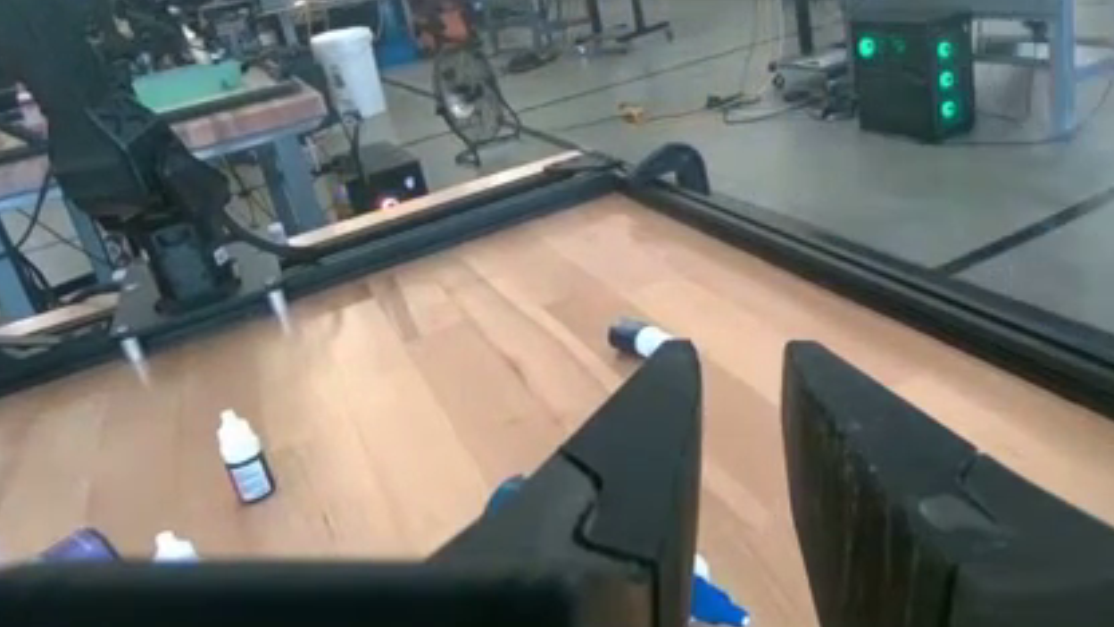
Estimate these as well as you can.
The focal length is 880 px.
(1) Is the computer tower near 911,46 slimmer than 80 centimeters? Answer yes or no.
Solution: Yes.
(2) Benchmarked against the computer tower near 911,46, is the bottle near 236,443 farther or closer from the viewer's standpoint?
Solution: Closer.
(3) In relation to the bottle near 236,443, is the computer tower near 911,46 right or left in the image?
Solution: Right.
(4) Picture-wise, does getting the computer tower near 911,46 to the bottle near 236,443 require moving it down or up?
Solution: Down.
